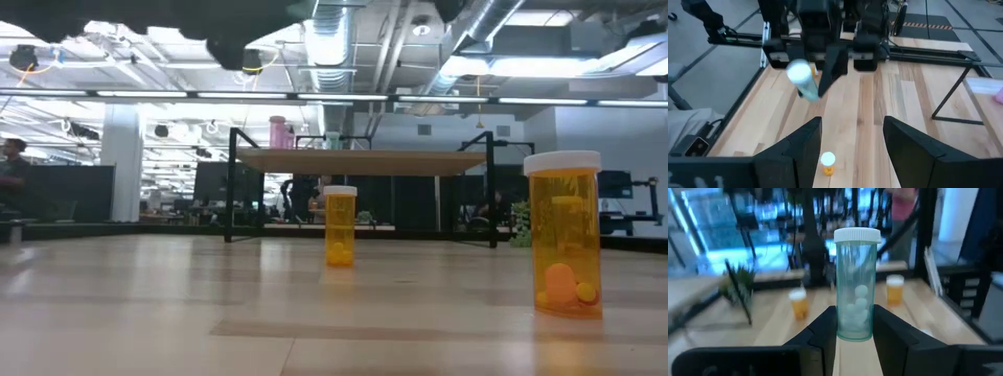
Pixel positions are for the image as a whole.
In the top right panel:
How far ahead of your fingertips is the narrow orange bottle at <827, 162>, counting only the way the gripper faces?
Approximately 146 mm.
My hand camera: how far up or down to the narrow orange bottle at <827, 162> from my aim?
I'd say 164 mm down.
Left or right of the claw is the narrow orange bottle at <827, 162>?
Left!
